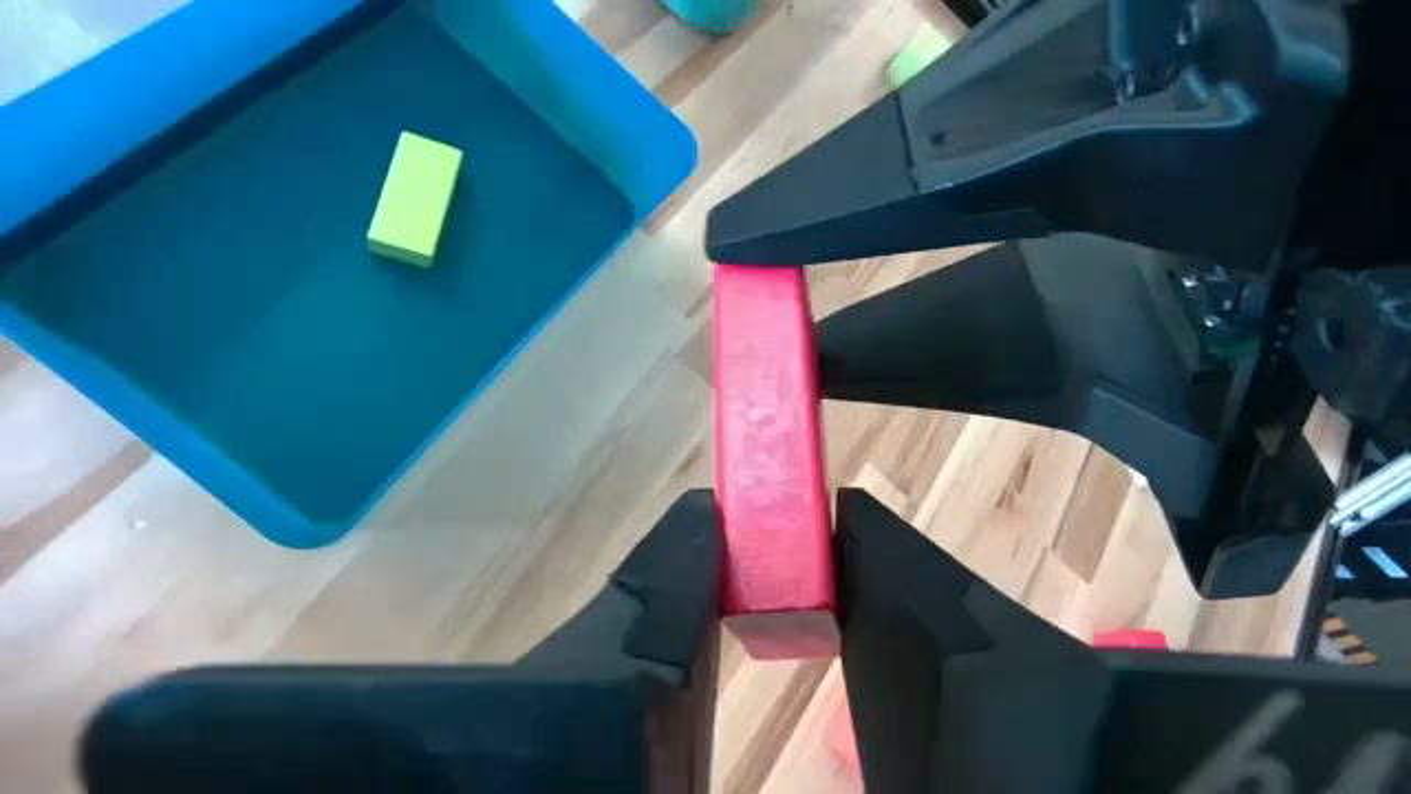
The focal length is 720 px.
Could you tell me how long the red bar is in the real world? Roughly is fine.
The span of the red bar along its longest direction is 6 centimetres.

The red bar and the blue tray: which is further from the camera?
Of the red bar and the blue tray, the one sitting further away is the blue tray.

